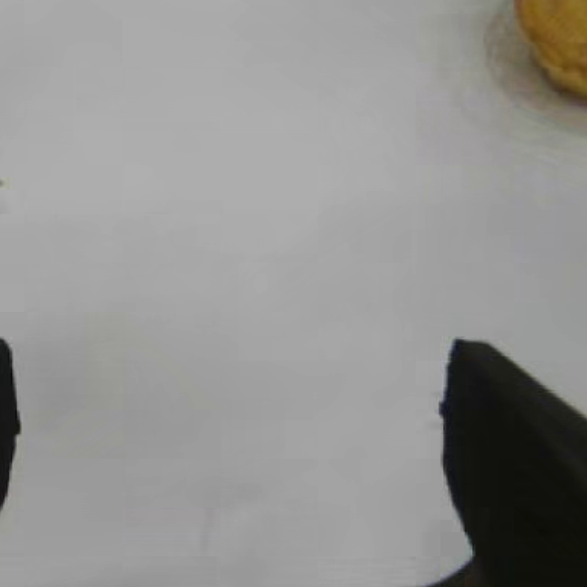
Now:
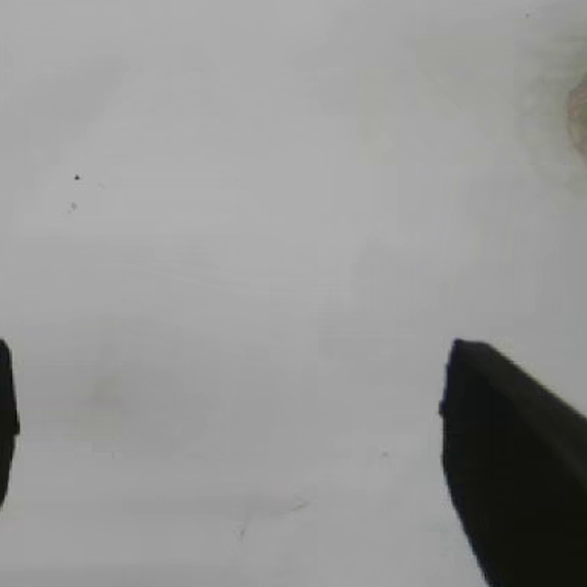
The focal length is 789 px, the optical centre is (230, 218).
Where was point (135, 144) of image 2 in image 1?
[53, 138]
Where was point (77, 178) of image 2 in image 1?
out of view
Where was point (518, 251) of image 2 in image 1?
[451, 196]
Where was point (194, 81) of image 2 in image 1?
[107, 64]
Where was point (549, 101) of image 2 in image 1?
[466, 39]
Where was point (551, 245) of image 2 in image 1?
[481, 186]
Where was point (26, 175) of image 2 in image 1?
out of view
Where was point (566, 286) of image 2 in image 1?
[500, 225]
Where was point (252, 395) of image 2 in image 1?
[202, 380]
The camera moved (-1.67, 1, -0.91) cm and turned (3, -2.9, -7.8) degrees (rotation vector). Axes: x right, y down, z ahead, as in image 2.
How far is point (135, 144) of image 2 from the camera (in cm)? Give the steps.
Same point in image 1: (53, 138)
Lens distortion: small
With the camera's turn undone = (53, 138) rotated by (-3, 2.9, 7.8) degrees = (105, 160)
Parallax in x = 105 - 135 = -30 px
Pixels from centre = 105 - 230 = -125 px
Depth = (focal length * move right - pixels from centre * move ahead) / parallax = (789 * (-1.67) - (-125) * (-0.91)) / (-30) = (-1317.63 - 113.75) / (-30) = -1431.38 / (-30) = 47.7 cm
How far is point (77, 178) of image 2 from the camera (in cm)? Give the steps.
Same point in image 1: out of view, so can't triangulate
Estimated depth ≈ 45.6 cm
